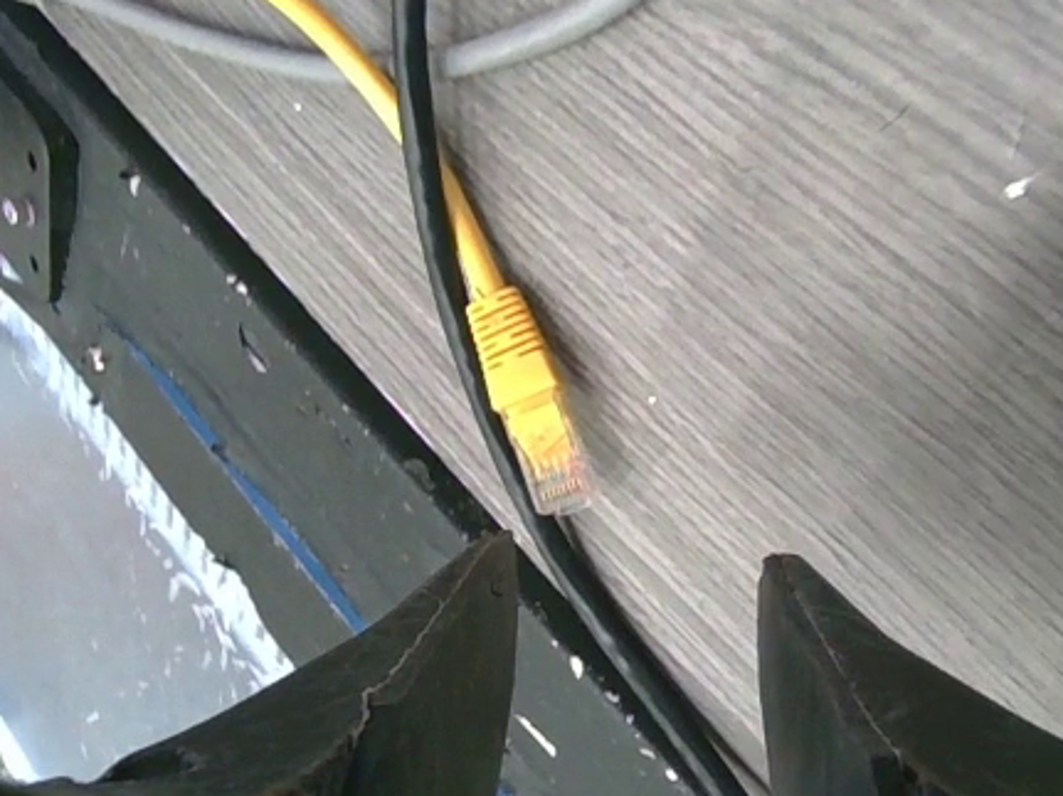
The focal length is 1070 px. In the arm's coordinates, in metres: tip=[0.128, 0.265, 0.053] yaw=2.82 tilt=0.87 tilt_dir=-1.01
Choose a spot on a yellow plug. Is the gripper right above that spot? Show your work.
Yellow plug: at (514, 356)
Going straight down, the gripper lands at: (800, 479)
Error right in the picture ≈ -0.058 m
Error up in the picture ≈ 0.012 m
Picture right, in the arm's axes = (cos(yaw), sin(yaw)) = (cos(2.82), sin(2.82)) = (-0.949, 0.316)
Picture up, in the arm's axes = (-sin(yaw), cos(yaw)) = (-0.316, -0.949)
Move = error right × picture right + error up × picture up = -0.058 × (-0.949, 0.316) + 0.012 × (-0.316, -0.949) = (0.051, -0.030) m
New position = tip + move = (0.128, 0.265) + (0.051, -0.030) = (0.179, 0.235) m
Distance to move = √(0.051² + (-0.030)²) = 0.059 m
Lined up (within 0.02 m)? 0.059 ≥ 0.02, so no
